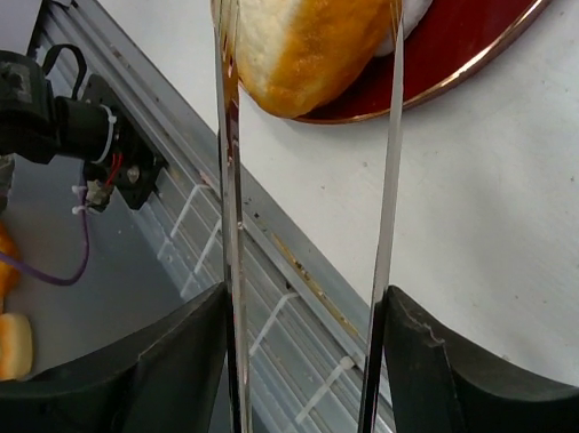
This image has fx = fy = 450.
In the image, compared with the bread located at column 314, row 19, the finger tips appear lower.
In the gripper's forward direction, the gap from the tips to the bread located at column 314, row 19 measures 14.8 cm.
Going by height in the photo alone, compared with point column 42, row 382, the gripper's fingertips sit higher.
